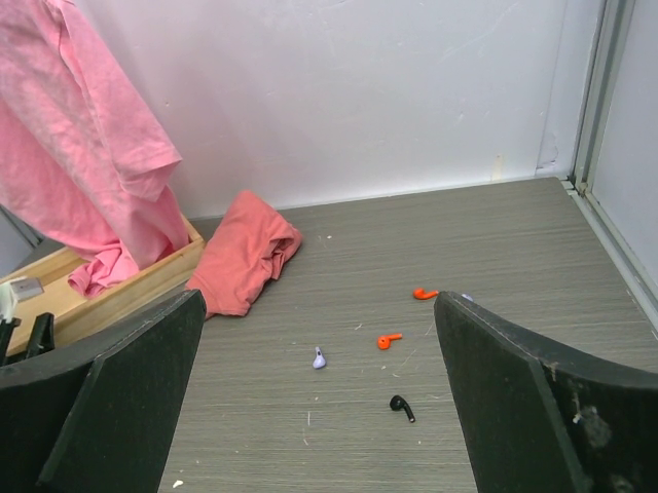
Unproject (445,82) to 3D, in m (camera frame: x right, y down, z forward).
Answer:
(0.197, -0.271, 0.646)

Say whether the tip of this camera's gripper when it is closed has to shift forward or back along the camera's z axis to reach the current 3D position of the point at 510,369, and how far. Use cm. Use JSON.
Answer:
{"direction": "back", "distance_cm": 5.9}

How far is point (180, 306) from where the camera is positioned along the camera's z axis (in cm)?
12.8

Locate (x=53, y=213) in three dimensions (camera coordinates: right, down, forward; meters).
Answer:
(-0.473, -0.067, 0.702)

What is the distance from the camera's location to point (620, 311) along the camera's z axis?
18.25 inches

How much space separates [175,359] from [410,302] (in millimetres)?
454

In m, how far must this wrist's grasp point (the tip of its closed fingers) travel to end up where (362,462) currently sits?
0.32

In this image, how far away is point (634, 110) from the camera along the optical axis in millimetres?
531

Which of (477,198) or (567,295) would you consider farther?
(477,198)

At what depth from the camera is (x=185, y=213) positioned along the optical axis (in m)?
0.89

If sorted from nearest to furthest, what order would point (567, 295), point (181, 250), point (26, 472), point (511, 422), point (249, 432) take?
point (26, 472) < point (511, 422) < point (249, 432) < point (567, 295) < point (181, 250)

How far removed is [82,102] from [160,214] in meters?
0.18

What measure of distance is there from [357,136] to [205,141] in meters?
0.29

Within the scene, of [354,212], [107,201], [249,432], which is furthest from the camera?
[354,212]

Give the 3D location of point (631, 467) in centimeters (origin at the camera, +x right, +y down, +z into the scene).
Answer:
(4.5, 3.2, 5.9)

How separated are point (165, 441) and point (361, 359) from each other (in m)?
0.40

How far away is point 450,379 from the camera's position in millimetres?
132

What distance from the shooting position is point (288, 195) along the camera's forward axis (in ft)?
2.69

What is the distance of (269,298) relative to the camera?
2.010 ft

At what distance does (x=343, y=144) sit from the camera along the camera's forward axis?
0.74 metres

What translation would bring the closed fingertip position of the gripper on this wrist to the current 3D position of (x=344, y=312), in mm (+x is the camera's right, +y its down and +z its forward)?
(32, 67, 409)

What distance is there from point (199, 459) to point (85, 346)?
414 mm

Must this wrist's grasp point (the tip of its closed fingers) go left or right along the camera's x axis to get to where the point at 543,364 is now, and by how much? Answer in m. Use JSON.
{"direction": "right", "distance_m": 0.045}

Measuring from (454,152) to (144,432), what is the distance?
0.71 meters

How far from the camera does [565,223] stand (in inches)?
23.43

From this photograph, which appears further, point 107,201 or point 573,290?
point 107,201
